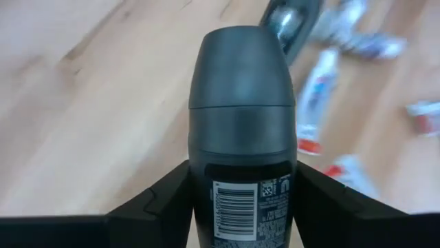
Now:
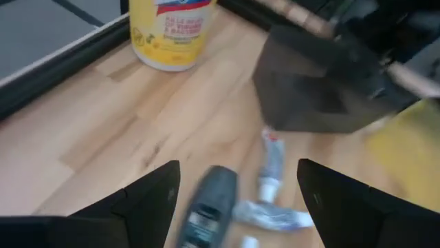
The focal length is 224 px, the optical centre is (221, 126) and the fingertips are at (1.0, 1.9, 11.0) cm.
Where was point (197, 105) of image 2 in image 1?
out of view
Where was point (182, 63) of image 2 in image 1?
out of view
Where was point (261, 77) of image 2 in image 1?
out of view
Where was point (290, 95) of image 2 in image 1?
out of view
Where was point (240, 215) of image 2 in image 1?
[319, 33]
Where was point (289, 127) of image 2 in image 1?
out of view
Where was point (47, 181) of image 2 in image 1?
out of view
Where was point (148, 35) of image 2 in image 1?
out of view
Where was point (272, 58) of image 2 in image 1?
out of view
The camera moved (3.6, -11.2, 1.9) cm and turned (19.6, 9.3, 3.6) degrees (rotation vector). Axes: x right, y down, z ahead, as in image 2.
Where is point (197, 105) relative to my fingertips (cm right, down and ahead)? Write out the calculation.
In image 1: out of view, so can't triangulate
Depth by eye ~ 31.6 cm
Right of the camera = (x - centre x) * depth / focal length = (197 - 221) * 31.6 / 224 = -3.4 cm
Down from the camera = (y - centre y) * depth / focal length = (105 - 126) * 31.6 / 224 = -3.0 cm
From the fingertips = (right, down, depth) - fingertips = (-3.4, -3.0, 31.6) - (1.0, 1.9, 11.0) = (-4.4, -4.9, 20.6) cm
Between the fingers? no
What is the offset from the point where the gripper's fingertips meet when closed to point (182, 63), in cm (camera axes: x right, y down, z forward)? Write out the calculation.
In image 1: out of view, so can't triangulate
Depth by eye ~ 32.4 cm
Right of the camera = (x - centre x) * depth / focal length = (182 - 221) * 32.4 / 224 = -5.6 cm
Down from the camera = (y - centre y) * depth / focal length = (63 - 126) * 32.4 / 224 = -9.1 cm
From the fingertips = (right, down, depth) - fingertips = (-5.6, -9.1, 32.4) - (1.0, 1.9, 11.0) = (-6.6, -11.0, 21.4) cm
Between the fingers? no
